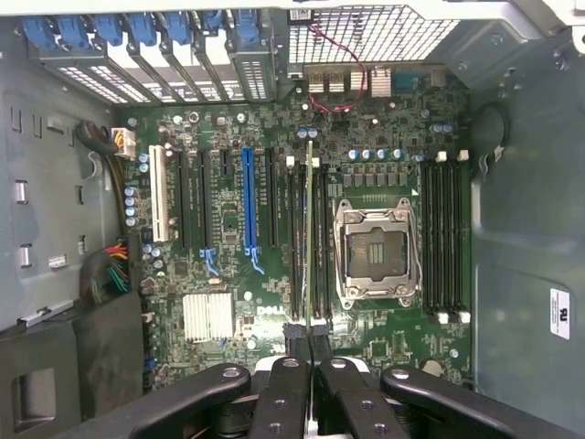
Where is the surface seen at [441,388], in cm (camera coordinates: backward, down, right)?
(-9.4, 4.3, 3.9)

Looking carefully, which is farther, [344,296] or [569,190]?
[344,296]

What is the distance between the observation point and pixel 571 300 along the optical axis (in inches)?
8.72

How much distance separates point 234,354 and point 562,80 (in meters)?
0.33

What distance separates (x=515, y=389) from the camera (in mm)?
279

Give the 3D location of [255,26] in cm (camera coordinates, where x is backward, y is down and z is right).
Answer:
(-21.0, -11.6, -2.1)

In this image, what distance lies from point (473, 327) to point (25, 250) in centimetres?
36.8

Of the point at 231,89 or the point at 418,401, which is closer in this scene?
the point at 418,401

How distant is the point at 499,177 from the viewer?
0.980ft

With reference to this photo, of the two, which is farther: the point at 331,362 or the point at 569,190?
the point at 569,190

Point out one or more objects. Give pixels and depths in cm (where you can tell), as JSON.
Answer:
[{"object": "empty processor socket", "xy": [377, 251], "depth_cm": 33.7}, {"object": "ram", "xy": [310, 229]}]

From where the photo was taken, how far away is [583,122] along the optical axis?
0.20 meters

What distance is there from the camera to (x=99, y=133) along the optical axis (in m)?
0.28

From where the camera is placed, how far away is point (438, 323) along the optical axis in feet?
1.08

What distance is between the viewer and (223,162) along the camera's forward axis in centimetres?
32.8

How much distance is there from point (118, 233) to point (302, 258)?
0.563 feet

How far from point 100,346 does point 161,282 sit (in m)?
0.10

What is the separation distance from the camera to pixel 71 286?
0.26 metres
